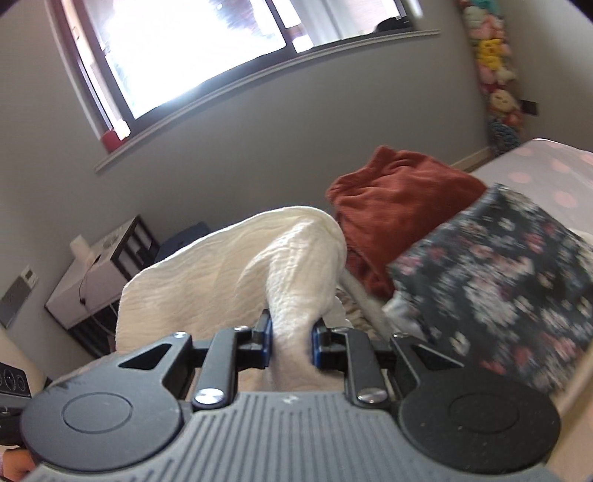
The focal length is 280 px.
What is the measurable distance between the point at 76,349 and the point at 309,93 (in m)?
1.580

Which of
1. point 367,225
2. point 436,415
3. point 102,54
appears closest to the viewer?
point 436,415

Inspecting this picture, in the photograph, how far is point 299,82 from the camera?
107.8 cm

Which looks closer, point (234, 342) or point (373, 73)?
point (234, 342)

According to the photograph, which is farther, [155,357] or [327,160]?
[327,160]

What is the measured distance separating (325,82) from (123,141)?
964 millimetres

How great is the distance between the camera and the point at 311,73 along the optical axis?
1073 mm

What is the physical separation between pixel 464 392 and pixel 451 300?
0.675 ft

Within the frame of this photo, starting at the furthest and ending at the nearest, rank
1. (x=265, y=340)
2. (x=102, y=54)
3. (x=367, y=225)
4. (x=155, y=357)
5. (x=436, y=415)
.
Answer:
1. (x=102, y=54)
2. (x=367, y=225)
3. (x=265, y=340)
4. (x=155, y=357)
5. (x=436, y=415)

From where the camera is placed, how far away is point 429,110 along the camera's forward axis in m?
1.256

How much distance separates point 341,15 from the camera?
1094mm

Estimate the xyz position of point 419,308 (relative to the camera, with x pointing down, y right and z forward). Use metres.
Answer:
(0.055, 0.117, 0.232)

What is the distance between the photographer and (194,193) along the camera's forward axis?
1.180 meters

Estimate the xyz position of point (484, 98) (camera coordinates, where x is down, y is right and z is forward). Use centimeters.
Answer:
(-96.8, 123.6, 125.3)

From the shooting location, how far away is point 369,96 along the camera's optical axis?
1.167 meters

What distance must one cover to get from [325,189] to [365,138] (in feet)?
1.093

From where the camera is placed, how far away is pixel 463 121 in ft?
4.329

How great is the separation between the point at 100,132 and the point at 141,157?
28.0 centimetres

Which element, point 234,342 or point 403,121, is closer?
point 234,342

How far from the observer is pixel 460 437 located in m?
0.037

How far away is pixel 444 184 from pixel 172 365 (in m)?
0.406

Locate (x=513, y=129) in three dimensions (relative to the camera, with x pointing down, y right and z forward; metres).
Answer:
(-0.739, 1.367, 1.172)

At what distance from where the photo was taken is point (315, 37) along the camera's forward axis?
111.8 cm
